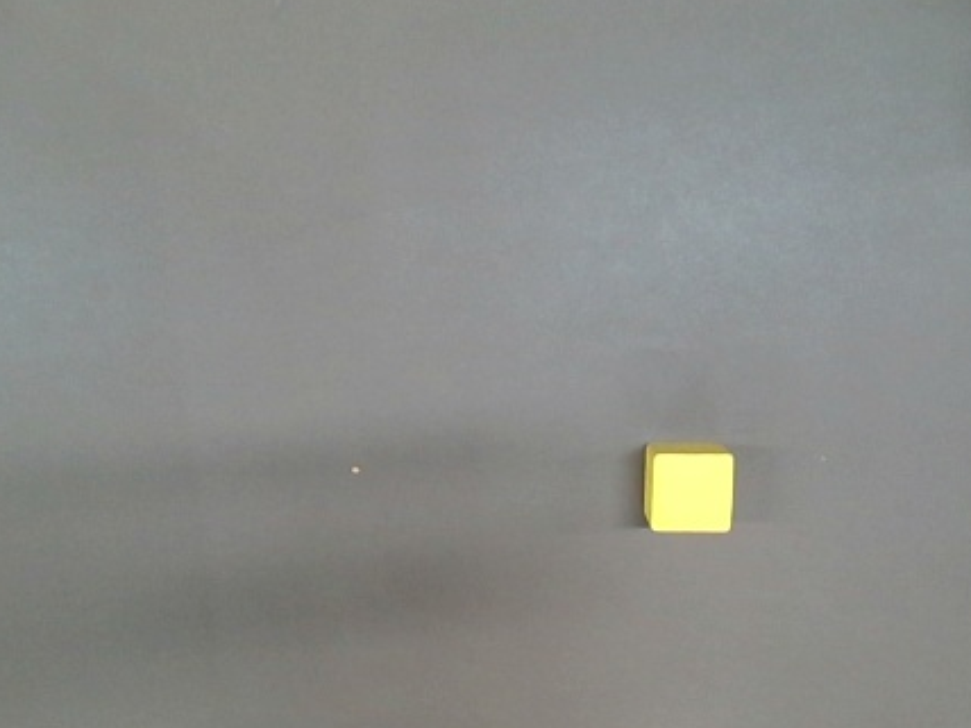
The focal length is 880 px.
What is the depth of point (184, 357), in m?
0.587
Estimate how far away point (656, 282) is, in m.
0.569
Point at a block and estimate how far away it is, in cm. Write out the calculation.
Pixel: (686, 472)
Endpoints: (645, 487), (733, 487)
Apparent span = 733 - 645 = 88 px
Physical span ~ 5.5 cm
Distance = focal length * physical span / apparent span = 880 * 5.5 / 88 = 55.0 cm
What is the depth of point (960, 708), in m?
0.609
